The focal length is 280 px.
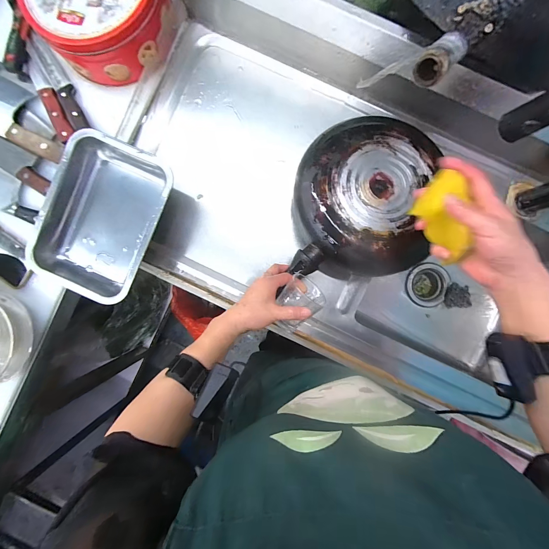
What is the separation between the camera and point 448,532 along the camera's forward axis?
15.8 centimetres

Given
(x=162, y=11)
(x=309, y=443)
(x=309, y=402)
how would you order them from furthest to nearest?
(x=162, y=11) > (x=309, y=402) > (x=309, y=443)

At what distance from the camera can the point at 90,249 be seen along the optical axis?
504 mm

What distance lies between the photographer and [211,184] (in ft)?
1.770

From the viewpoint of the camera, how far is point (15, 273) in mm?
530

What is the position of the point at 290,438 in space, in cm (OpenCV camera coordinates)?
(1.2, 12.8, 21.8)

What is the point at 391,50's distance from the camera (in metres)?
0.423

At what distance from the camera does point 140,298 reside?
106.7 cm

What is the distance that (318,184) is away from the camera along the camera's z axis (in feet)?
1.465

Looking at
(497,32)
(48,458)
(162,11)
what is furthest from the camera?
(48,458)

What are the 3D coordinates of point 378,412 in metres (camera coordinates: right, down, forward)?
(0.093, 0.123, 0.250)

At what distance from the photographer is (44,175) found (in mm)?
525

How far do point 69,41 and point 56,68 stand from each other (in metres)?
0.125

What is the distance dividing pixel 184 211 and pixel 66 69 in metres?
0.344

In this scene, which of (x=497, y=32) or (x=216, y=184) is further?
(x=216, y=184)

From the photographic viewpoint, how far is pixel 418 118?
0.517m

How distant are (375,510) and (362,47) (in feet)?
1.859

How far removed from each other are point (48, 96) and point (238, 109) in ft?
1.125

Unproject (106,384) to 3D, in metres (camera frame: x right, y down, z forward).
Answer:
(-0.634, 0.414, 1.055)

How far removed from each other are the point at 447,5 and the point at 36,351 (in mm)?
862

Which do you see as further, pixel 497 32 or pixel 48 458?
pixel 48 458

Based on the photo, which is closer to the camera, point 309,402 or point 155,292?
point 309,402

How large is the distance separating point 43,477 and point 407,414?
105.7 centimetres
